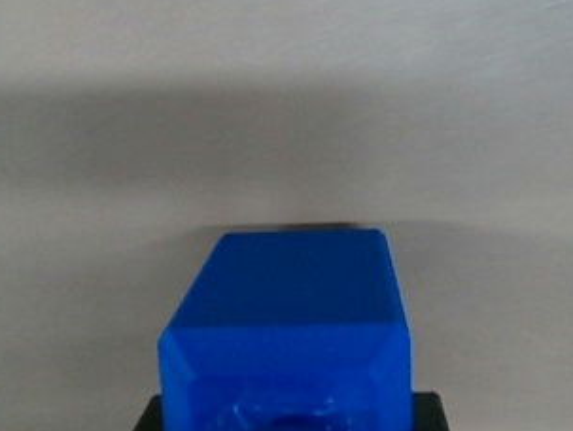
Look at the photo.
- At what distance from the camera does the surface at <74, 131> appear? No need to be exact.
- Looks like 0.21 metres.
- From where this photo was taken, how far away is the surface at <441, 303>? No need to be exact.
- 0.22 metres, roughly.
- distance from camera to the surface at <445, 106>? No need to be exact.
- Its depth is about 0.20 metres.
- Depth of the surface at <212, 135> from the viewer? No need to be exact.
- It's about 0.21 metres away.
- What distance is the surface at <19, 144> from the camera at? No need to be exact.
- About 0.21 metres from the camera.
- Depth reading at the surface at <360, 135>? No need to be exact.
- Close to 0.21 metres.
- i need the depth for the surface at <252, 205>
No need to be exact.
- 0.21 metres.
